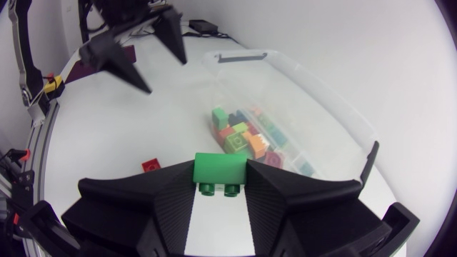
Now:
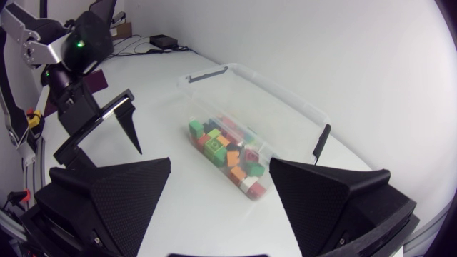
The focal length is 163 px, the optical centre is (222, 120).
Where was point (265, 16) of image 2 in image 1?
[312, 9]
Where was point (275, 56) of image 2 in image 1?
[319, 55]
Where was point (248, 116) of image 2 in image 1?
[283, 115]
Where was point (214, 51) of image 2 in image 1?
[255, 41]
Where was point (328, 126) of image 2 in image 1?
[376, 143]
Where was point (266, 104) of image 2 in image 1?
[307, 104]
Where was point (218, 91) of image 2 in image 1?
[252, 79]
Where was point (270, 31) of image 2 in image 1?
[316, 26]
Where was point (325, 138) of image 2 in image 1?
[373, 158]
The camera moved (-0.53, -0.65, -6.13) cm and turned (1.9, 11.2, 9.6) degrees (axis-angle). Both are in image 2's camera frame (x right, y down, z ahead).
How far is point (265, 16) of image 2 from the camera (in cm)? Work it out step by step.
Same point in image 1: (312, 9)
Lens distortion: too large to triangulate
Estimated depth ~ 55.0 cm
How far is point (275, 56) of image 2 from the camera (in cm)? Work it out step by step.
Same point in image 1: (319, 55)
Lens distortion: too large to triangulate
Estimated depth ~ 60.7 cm
